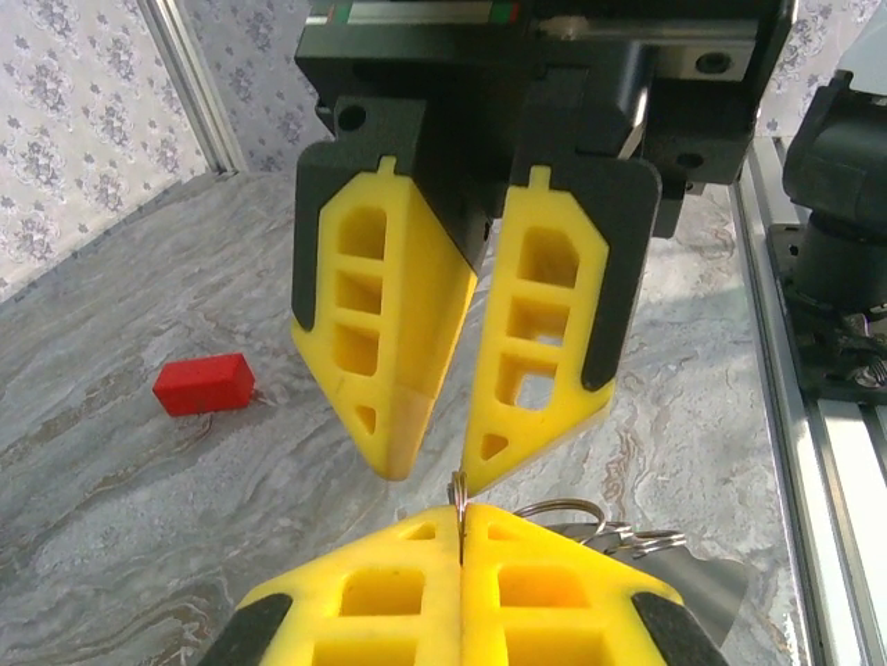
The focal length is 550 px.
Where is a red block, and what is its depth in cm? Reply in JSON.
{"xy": [214, 382], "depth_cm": 38.1}
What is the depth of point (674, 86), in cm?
11.0
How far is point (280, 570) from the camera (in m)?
0.295
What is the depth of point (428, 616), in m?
0.060
